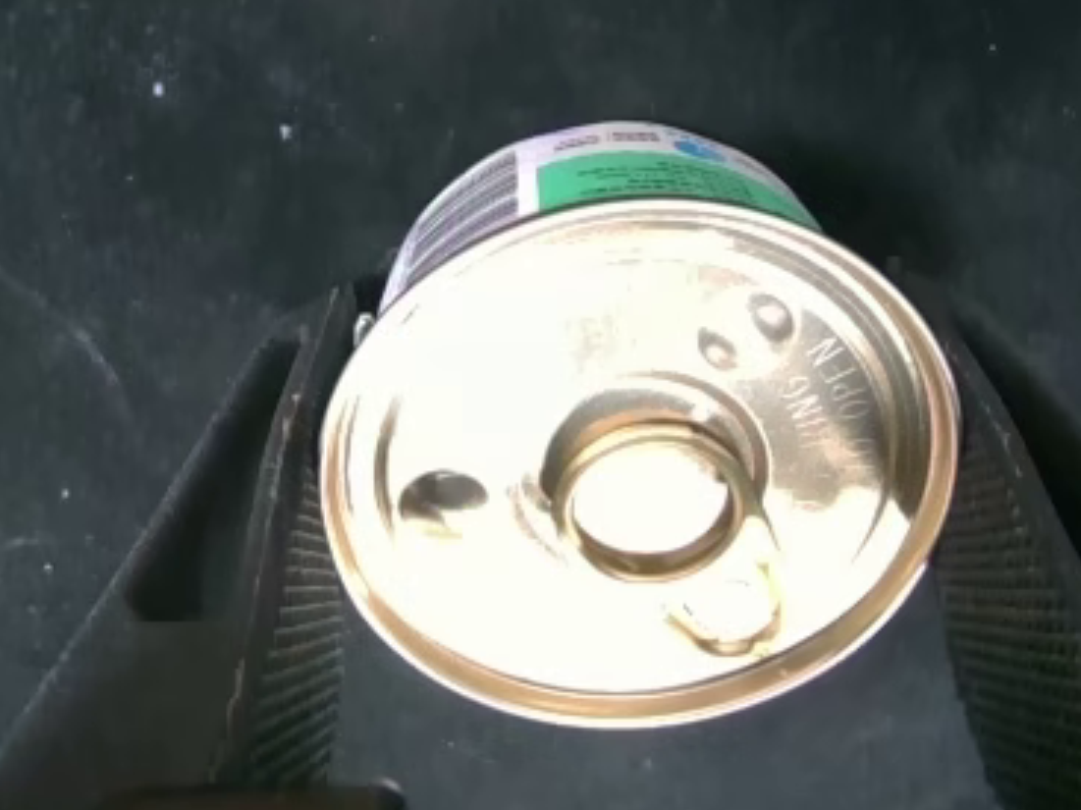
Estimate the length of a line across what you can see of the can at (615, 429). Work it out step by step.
True span: about 6.2 cm
Opposite edges: (377, 319), (919, 571)
Span in the image = sqrt((919 - 377)^2 + (571 - 319)^2) = 598 px
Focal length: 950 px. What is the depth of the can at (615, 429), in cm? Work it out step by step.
Depth = focal length * true span / span in the image = 950 * 6.2 / 598 = 9.8 cm
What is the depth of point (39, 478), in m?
0.13
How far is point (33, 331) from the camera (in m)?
0.12
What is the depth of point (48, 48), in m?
0.10
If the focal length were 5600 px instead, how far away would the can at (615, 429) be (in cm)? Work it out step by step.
Depth = focal length * true span / span in the image = 5600 * 6.2 / 598 = 58.1 cm
